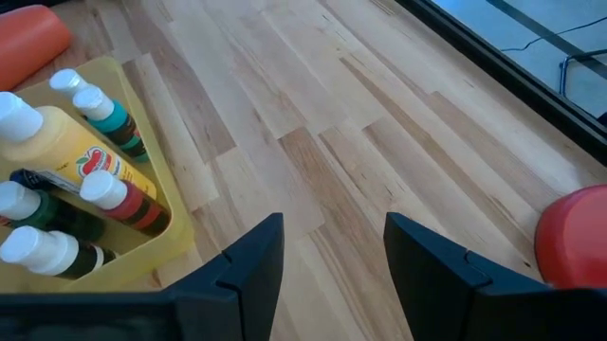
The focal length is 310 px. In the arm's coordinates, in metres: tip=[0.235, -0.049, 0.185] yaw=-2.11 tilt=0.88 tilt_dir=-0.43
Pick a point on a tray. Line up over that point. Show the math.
Tray: pixel (163, 247)
Where the gripper would land: (349, 295)
Offset right in the image ≈ -0.162 m
Offset up in the image ≈ 0.033 m
Image right, in the arm's axes = (cos(yaw), sin(yaw)) = (cos(-2.11), sin(-2.11)) = (-0.513, -0.858)
Image up, in the arm's axes = (-sin(yaw), cos(yaw)) = (0.858, -0.513)
Move = offset right * image right + offset up * image up = -0.162 * (-0.513, -0.858) + 0.033 * (0.858, -0.513) = (0.111, 0.122) m
New position = tip + move = (0.235, -0.049) + (0.111, 0.122) = (0.346, 0.073) m
Length of the move = sqrt(0.111^2 + 0.122^2) = 0.165 m
Lined up before moving (within 0.02 m)? 0.165 >= 0.02, so no
